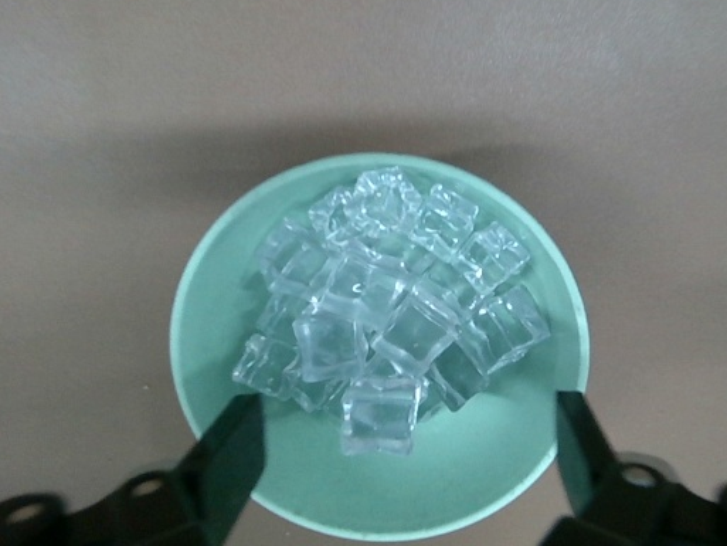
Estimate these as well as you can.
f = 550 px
**Question:** Which half of the photo would a careless crop have to discard to lose the part of the green bowl located at <481, 454>, right or left?
[A] left [B] right
**Answer:** B

**Question:** Suppose the right side of the image were blacked out. Would the part of the green bowl located at <481, 454> be hidden?
[A] yes [B] no
**Answer:** A

